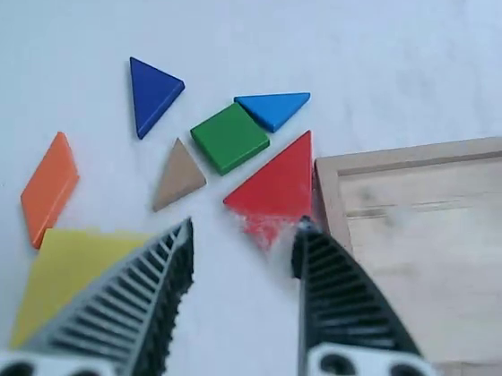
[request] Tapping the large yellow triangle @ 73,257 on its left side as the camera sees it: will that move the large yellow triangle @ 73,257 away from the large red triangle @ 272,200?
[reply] No
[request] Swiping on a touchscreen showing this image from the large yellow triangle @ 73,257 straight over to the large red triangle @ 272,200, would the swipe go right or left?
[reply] Right
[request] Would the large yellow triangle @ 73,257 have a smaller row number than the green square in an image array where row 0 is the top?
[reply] No
